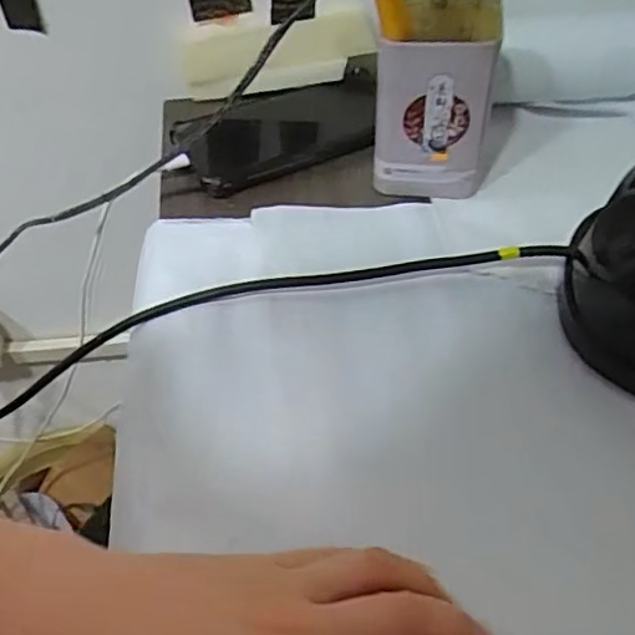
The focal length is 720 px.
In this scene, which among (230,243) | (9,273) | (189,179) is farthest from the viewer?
(9,273)

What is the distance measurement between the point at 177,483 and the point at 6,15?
391mm

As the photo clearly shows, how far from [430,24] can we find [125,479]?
0.339m

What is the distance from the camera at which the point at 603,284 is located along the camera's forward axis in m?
0.395

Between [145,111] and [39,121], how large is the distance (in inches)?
3.81

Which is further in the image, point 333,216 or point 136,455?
point 333,216

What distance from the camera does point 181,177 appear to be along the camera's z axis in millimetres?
518

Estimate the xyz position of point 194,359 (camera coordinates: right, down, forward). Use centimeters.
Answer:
(-7.2, 2.4, 41.9)

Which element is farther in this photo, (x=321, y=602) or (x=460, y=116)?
(x=460, y=116)

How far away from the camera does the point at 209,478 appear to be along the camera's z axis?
0.386 m

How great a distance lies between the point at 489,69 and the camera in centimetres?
41.7

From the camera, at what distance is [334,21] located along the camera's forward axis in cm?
55.1

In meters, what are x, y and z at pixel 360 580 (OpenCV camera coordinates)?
(0.016, 0.100, 0.272)

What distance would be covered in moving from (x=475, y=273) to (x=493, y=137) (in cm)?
14.4

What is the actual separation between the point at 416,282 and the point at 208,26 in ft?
0.896

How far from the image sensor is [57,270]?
0.720 metres

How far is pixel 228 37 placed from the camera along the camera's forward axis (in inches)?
21.85

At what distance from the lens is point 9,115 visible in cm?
61.5

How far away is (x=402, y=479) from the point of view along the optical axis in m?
0.373

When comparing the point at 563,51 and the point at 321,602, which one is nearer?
the point at 321,602

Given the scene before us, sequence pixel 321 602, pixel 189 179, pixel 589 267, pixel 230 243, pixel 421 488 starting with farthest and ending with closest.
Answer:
pixel 189 179
pixel 230 243
pixel 589 267
pixel 421 488
pixel 321 602

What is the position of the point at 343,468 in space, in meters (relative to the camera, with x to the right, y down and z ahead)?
(0.014, 0.081, 0.381)

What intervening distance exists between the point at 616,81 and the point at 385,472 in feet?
1.162
